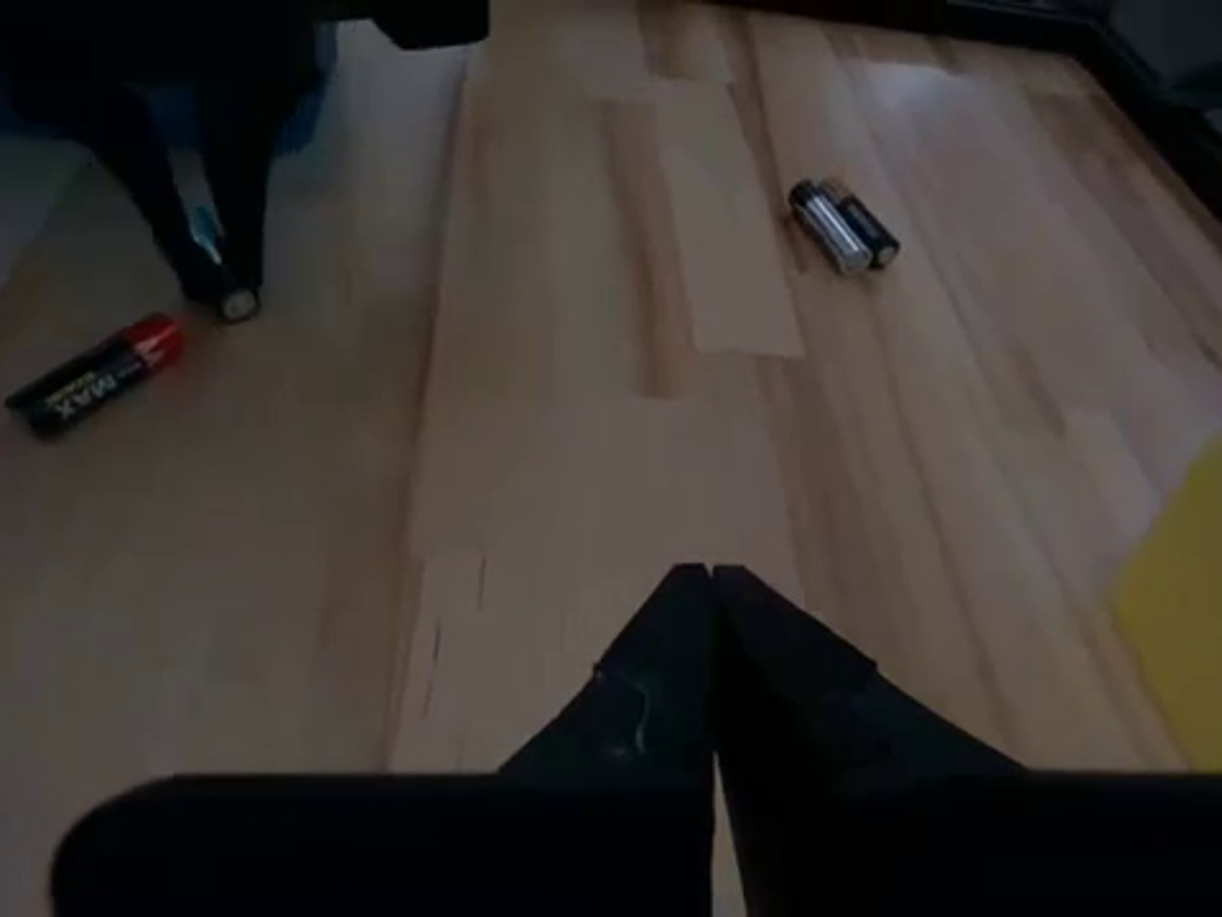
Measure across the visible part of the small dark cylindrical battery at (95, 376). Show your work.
Actual size ≈ 4.9 cm
Edges: (27, 420), (178, 325)
Size in the image = √((178 − 27)² + (420 − 325)²) = 178 px
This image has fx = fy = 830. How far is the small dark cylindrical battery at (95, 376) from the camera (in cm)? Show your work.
Depth = focal length × actual size ÷ size in the image = 830 × 4.9 ÷ 178 = 22.8 cm
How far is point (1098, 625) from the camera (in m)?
0.248
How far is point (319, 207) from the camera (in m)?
0.319
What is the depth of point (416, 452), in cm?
25.0
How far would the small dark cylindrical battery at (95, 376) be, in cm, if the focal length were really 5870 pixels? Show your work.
Depth = focal length × actual size ÷ size in the image = 5870 × 4.9 ÷ 178 = 161.6 cm
